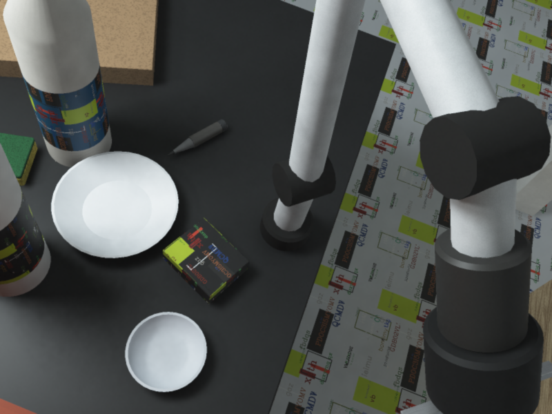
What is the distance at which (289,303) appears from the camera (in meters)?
0.72

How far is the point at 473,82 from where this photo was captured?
34.4 centimetres

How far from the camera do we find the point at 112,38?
84.8 cm

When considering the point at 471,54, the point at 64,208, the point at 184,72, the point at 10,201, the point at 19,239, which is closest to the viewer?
the point at 471,54

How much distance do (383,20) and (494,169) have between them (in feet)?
5.73

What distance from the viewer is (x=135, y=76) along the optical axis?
2.760ft

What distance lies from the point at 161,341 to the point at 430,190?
1.12m

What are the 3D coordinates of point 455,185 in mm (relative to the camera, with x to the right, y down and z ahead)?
(111, -13, 344)

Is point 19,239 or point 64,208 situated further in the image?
point 64,208

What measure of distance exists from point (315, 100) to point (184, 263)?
0.921 feet

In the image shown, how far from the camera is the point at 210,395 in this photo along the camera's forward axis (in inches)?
25.66

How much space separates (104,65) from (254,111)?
23.2cm

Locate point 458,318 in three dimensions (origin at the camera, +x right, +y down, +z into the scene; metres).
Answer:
(0.127, 0.077, 0.387)

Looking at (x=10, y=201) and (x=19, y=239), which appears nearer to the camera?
(x=10, y=201)

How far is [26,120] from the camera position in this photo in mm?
796

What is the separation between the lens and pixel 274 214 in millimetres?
741

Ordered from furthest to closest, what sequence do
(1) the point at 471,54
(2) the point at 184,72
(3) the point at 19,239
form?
(2) the point at 184,72 → (3) the point at 19,239 → (1) the point at 471,54

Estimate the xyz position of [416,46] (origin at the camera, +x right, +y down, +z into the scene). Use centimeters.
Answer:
(9.1, -10.4, 36.1)

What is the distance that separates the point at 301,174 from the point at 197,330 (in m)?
0.23

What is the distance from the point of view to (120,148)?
798 mm

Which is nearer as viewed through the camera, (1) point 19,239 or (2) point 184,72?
(1) point 19,239

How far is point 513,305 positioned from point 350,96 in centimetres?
59.9

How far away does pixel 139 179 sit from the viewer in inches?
30.26
